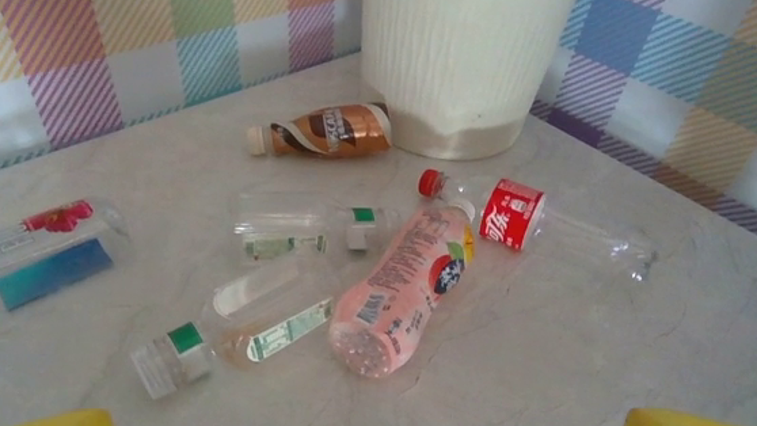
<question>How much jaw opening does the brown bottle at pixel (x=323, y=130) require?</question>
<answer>54 mm</answer>
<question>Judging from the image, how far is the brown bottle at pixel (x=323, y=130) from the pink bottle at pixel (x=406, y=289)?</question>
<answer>255 mm</answer>
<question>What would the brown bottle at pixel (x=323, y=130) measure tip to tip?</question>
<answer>165 mm</answer>
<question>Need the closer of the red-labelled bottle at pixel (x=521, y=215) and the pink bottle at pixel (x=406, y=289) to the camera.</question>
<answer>The pink bottle</answer>
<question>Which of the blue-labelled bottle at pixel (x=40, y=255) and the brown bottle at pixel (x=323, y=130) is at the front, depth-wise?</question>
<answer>The blue-labelled bottle</answer>
